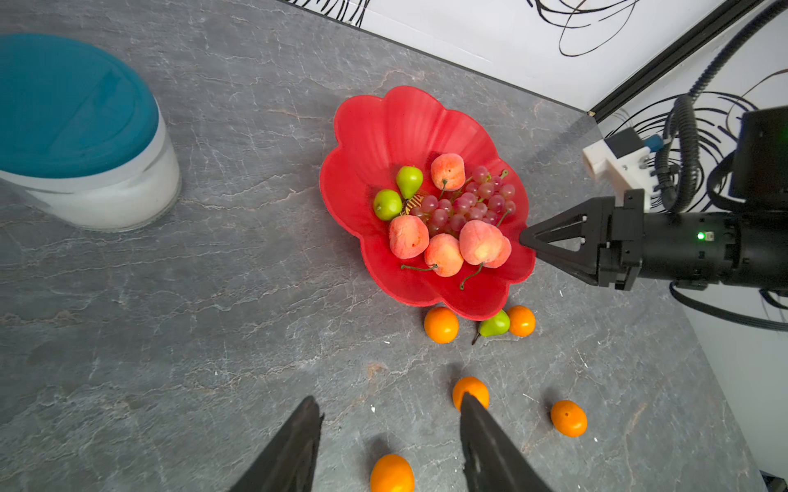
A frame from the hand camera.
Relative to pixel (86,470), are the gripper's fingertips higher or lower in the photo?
higher
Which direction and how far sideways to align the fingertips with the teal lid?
left by 16.8 centimeters
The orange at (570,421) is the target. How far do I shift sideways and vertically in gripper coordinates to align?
right by 18.7 centimeters, down by 18.7 centimeters
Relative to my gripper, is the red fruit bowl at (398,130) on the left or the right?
right
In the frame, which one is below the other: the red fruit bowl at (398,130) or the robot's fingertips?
the robot's fingertips
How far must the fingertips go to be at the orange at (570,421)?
28.9 centimeters
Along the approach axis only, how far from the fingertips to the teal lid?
10.8 centimeters
